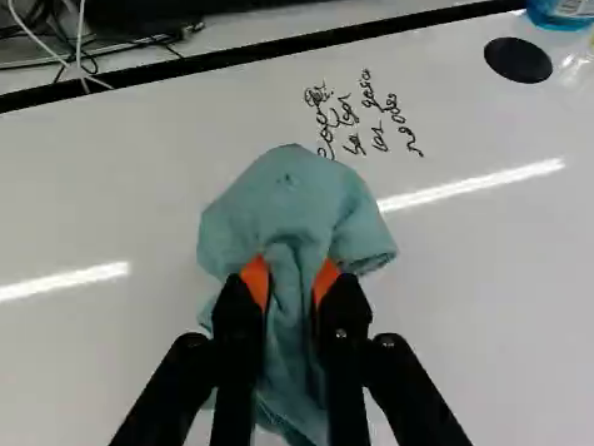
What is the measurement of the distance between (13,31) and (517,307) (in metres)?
0.679

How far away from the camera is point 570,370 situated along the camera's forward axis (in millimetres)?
258

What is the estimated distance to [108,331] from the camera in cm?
25.9

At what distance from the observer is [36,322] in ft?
0.850

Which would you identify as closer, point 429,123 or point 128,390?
point 128,390

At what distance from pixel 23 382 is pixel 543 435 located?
1.390 feet

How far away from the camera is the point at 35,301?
26.6 cm

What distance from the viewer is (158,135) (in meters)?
0.342

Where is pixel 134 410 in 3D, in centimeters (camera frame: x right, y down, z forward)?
(-5.4, 6.2, 9.8)

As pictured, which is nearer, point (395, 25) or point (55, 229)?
point (55, 229)

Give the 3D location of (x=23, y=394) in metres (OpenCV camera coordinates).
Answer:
(-0.226, 0.141, 0.237)

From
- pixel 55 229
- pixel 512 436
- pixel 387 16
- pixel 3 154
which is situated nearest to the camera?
pixel 512 436

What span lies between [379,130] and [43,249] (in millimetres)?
380

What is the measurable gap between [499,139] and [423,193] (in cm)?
12.6

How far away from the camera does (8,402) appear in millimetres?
234

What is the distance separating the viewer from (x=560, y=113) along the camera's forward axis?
37.0 cm

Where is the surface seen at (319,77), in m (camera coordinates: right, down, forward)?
(0.029, -0.192, 0.386)

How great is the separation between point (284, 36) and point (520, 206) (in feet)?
1.188

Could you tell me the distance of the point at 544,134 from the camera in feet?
1.171

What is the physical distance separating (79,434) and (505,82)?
23.09 inches

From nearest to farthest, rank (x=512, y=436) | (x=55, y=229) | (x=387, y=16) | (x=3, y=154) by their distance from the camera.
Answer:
(x=512, y=436) → (x=55, y=229) → (x=3, y=154) → (x=387, y=16)

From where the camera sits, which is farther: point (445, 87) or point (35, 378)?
point (445, 87)

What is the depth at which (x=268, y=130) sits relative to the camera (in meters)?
0.350
